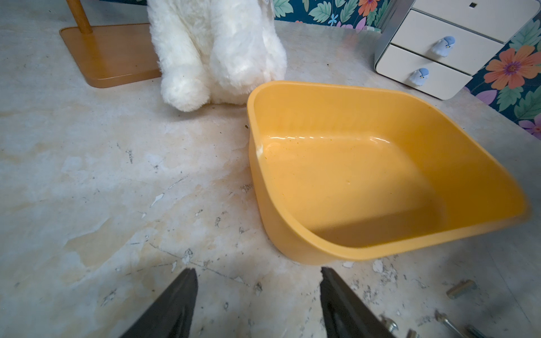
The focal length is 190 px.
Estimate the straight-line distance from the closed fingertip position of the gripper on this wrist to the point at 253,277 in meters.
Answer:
0.058

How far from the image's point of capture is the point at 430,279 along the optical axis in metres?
0.174

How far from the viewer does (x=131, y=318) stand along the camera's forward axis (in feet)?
0.389

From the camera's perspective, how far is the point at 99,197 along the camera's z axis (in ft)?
0.512

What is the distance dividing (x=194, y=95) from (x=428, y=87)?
0.492 metres

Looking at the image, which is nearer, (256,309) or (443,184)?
(256,309)

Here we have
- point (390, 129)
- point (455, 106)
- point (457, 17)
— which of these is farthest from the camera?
point (455, 106)

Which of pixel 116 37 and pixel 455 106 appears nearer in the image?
pixel 116 37

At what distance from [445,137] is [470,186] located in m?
0.055

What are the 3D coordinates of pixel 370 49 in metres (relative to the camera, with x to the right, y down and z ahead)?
(0.302, -0.314, 0.526)

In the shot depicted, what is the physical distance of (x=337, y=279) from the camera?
88 mm

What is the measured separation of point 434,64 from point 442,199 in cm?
31.7

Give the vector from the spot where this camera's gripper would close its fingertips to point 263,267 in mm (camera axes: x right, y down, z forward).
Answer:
(1, 23, 56)

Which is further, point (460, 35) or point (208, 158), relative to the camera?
point (460, 35)

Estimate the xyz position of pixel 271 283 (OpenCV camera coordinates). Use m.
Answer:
(0.007, 0.083, 0.146)

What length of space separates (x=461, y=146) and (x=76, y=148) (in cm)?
39.0

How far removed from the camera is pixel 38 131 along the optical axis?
0.179 meters

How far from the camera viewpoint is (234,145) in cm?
21.8

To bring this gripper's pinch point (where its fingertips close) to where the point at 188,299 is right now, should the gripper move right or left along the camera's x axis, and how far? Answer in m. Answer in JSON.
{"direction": "left", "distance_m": 0.032}

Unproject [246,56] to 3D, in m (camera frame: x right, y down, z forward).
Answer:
(-0.012, -0.081, 0.145)

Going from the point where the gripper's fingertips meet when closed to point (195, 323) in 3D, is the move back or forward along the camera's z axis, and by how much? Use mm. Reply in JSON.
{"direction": "forward", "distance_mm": 28}

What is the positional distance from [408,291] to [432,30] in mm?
438

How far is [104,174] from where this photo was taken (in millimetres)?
168

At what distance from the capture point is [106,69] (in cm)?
23.5

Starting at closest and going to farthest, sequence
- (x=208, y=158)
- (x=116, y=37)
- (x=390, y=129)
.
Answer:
(x=208, y=158)
(x=390, y=129)
(x=116, y=37)

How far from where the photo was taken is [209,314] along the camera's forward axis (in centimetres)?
12.8

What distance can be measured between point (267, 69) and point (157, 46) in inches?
4.27
